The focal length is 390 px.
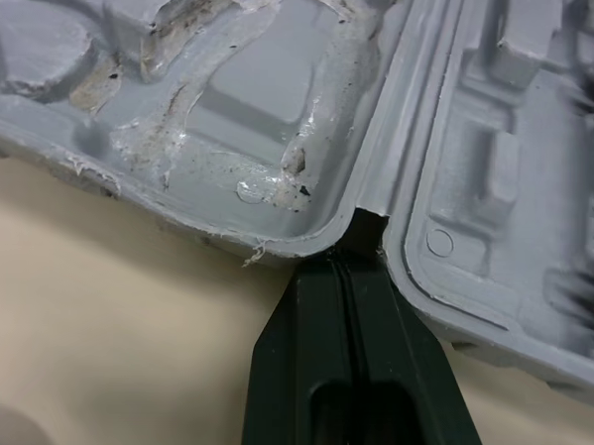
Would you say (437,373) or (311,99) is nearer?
(437,373)

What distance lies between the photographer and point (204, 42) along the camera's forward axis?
0.115 metres

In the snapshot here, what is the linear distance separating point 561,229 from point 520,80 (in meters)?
0.052

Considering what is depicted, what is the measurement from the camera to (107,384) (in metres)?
0.089

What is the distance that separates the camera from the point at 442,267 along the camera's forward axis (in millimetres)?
89

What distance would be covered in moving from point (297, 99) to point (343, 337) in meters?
0.074

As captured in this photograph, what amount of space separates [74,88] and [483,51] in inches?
4.73

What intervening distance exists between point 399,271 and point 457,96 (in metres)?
0.068

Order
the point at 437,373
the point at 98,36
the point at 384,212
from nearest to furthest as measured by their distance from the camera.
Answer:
the point at 437,373 → the point at 384,212 → the point at 98,36

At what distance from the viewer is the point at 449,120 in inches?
4.43

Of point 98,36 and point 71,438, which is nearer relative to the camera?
point 71,438

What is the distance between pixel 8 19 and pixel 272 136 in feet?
0.228

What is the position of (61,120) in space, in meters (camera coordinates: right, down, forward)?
(-0.050, -0.022, 0.083)

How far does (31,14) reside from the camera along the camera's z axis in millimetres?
97

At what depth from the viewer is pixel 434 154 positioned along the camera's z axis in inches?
3.75

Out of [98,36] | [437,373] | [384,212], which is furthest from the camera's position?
[98,36]

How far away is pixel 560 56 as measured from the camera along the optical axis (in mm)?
135

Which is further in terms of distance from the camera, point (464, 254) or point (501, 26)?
point (501, 26)

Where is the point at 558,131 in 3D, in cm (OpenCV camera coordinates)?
(8.4, -2.9, 12.2)

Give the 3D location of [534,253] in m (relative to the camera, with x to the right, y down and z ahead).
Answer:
(0.063, 0.008, 0.100)

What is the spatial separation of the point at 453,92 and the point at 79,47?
104 mm

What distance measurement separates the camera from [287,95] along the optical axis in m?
0.111

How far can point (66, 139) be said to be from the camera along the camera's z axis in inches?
3.20
